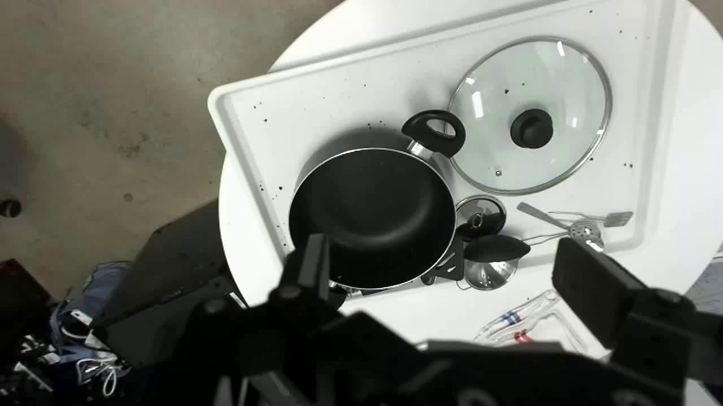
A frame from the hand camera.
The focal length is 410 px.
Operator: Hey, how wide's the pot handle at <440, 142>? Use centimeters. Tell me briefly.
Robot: Measured across, the pot handle at <440, 142> comes to 7.7 cm.
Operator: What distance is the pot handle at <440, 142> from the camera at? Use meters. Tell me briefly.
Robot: The pot handle at <440, 142> appears at a camera distance of 0.538 m.
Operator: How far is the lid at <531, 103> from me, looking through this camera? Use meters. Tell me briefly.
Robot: The lid at <531, 103> sits 0.628 m from the camera.
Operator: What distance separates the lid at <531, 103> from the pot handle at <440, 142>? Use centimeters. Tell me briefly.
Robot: The distance separating the lid at <531, 103> and the pot handle at <440, 142> is roughly 19.2 cm.
